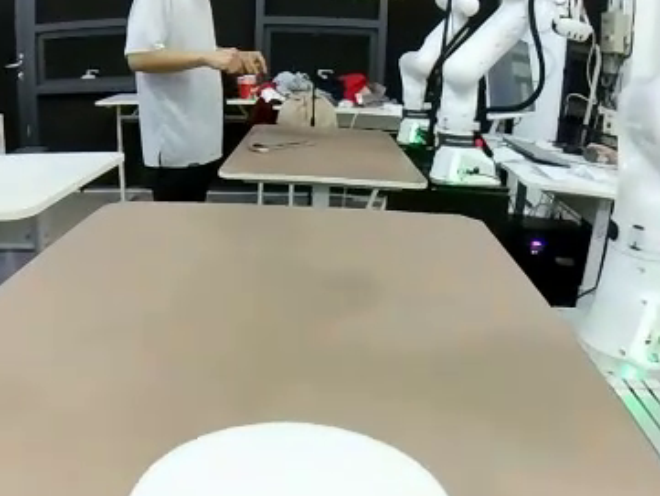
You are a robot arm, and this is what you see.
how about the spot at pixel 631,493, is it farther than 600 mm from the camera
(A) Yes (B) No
B
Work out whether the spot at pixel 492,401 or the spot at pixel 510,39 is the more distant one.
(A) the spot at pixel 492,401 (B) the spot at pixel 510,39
B
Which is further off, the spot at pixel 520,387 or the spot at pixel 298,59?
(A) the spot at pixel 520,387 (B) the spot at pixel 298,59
B
